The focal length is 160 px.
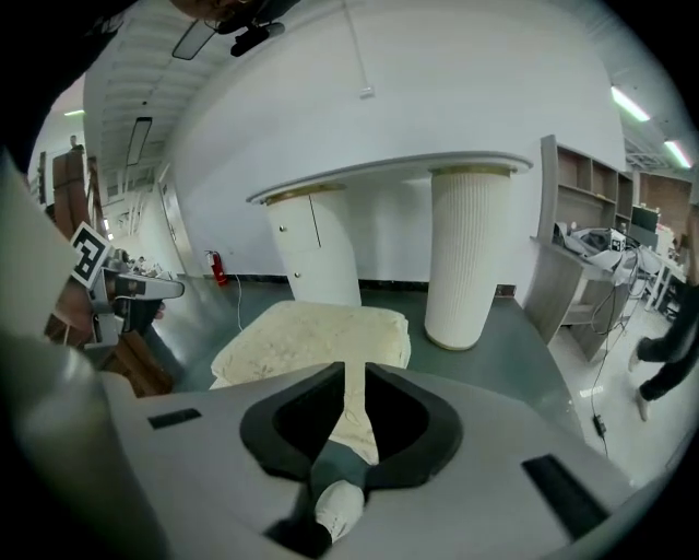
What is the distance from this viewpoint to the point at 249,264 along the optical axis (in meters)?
1.642

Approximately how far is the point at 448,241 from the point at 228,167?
6.174 ft

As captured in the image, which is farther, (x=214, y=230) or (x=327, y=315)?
(x=214, y=230)

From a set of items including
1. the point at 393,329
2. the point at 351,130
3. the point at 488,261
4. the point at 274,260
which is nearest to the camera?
the point at 393,329

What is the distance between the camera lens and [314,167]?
38.45 inches

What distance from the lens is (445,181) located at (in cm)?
43.1

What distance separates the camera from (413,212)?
35.76 inches

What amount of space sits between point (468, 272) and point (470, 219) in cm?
18.3

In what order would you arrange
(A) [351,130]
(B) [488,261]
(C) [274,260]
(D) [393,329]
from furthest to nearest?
(C) [274,260]
(A) [351,130]
(B) [488,261]
(D) [393,329]

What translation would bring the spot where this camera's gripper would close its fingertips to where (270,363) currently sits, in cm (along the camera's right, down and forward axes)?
(-13.1, 9.3, 14.4)

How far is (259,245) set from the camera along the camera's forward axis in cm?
146.4

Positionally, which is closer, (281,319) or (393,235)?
(281,319)

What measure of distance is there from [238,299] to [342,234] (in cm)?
133.8

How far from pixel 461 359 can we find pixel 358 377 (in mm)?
679

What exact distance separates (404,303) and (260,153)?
5.174 feet

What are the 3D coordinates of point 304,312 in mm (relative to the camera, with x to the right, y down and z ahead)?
(-108, 78, 372)

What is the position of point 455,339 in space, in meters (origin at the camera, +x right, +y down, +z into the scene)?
(0.471, 0.272, 0.643)

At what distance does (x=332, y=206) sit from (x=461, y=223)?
1.625 ft

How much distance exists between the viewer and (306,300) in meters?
0.815

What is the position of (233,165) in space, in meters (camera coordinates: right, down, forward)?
(-1.085, -1.045, 1.158)

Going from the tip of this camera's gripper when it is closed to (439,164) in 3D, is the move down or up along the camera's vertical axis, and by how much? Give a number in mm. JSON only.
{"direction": "up", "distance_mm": 368}

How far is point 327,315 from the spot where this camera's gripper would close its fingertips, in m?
0.251

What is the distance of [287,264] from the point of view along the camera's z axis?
754 millimetres

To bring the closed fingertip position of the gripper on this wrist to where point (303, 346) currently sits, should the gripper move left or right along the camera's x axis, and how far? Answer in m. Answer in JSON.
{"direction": "left", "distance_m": 0.079}

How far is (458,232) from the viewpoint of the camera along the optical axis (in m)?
0.472

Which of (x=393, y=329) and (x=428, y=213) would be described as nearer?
(x=393, y=329)

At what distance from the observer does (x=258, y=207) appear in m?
1.270
